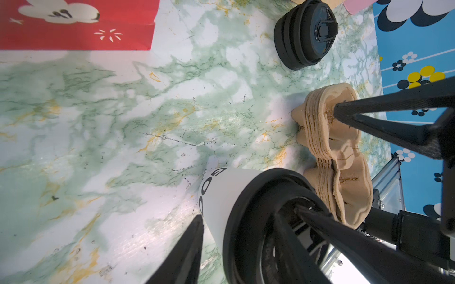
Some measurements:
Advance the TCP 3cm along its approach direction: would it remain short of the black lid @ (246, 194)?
Nope

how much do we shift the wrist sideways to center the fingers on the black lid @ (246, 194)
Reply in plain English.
To line the gripper up with the black lid @ (246, 194), it needs to move 0.7cm to the right.

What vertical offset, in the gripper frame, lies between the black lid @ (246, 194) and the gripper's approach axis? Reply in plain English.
In the gripper's own frame, the black lid @ (246, 194)'s up/down displacement from the approach line is 0.5cm up.

